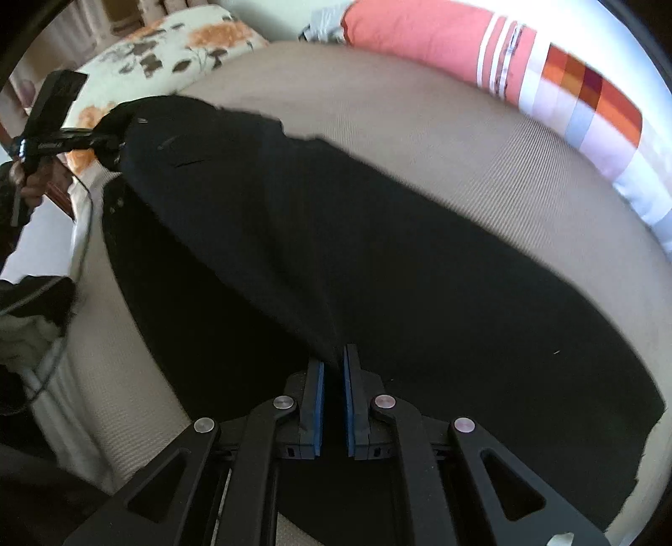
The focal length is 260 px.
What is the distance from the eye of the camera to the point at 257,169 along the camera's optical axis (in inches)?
6.92

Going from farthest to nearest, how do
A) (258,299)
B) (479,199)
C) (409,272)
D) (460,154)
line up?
(460,154)
(479,199)
(409,272)
(258,299)

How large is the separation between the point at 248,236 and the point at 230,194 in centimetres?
4.2

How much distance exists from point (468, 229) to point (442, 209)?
25 mm

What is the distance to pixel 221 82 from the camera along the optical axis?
0.350 m

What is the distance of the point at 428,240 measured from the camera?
16.1cm

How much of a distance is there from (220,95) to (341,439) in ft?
1.590

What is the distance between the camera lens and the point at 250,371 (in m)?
0.134

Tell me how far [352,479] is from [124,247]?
0.257 metres

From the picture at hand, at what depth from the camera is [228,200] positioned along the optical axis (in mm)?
161

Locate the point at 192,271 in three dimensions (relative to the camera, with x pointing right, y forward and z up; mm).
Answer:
(-97, 158, 9)

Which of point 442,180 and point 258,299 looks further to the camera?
point 442,180

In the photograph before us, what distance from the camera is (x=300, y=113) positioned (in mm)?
258

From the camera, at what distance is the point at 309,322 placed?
0.123 metres

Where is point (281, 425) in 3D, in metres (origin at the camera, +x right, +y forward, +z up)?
(-0.016, 0.070, -0.043)

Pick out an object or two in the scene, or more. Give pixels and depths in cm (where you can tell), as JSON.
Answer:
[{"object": "floral pillow", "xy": [168, 42]}, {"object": "pants", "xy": [378, 261], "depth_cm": 15.4}]

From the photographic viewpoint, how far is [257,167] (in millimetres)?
176
